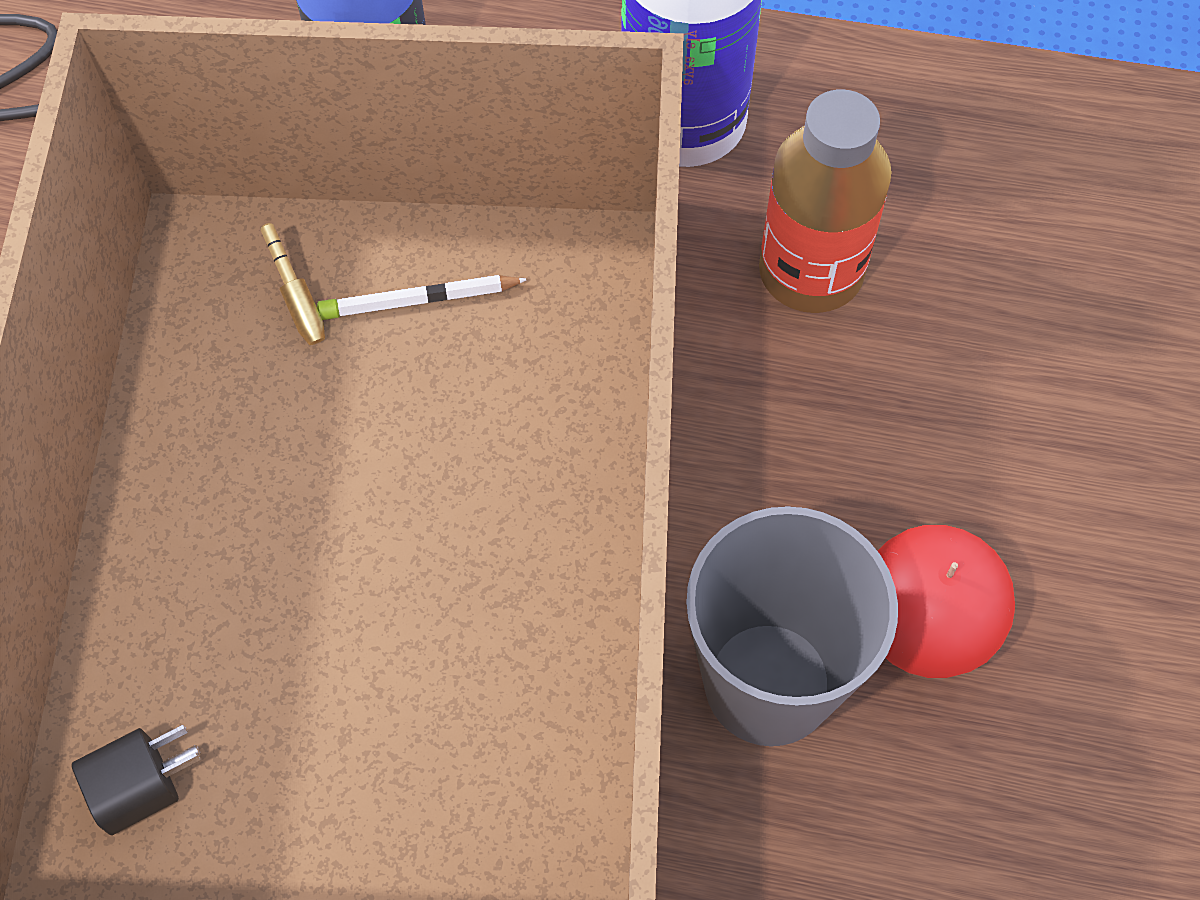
The Euclidean distance from the bottle @ (825, 204) to the charger @ (130, 778) measures 363mm.
The scene depth at the bottle @ (825, 204) is 664mm.
The plug @ (295, 291) lies at a distance from the cup @ (787, 620) of about 266mm.
The z-distance from the camera to the charger @ (130, 778) is 612mm.
Along the camera's viewing axis, the cup @ (787, 620) is 658mm out.
Subtracting the depth of the spot at pixel (389, 863) from that of the plug @ (295, 291) gives 95mm.
The direct distance between the spot at pixel (244, 358) and the spot at pixel (516, 305) works out to 127mm.
The difference in camera distance, the spot at pixel (1036, 11) minus the spot at pixel (244, 358), is 962mm.
